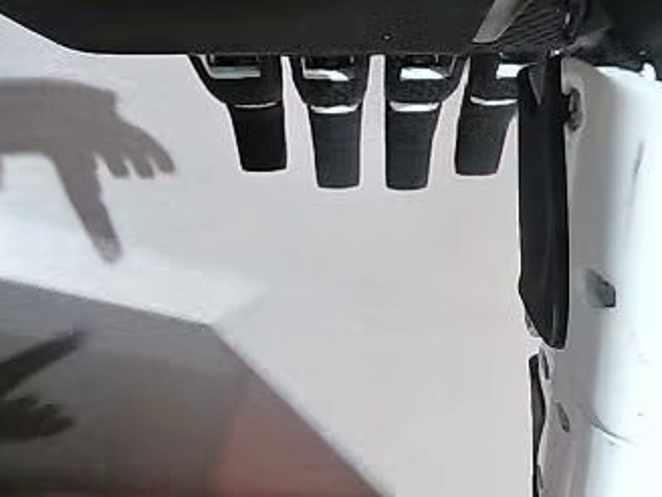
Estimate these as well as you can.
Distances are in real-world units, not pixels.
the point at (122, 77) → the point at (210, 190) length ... 0.140 meters
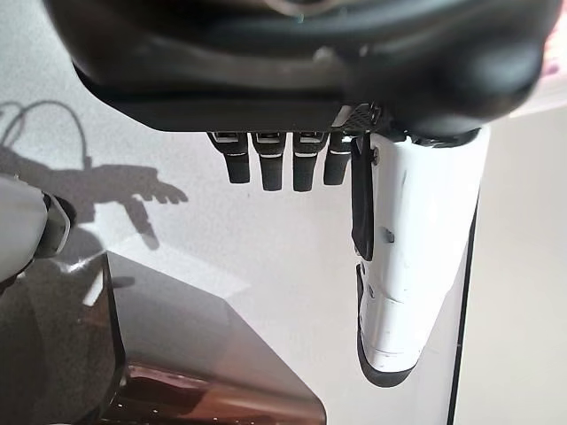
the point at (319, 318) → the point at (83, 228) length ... 0.635 meters
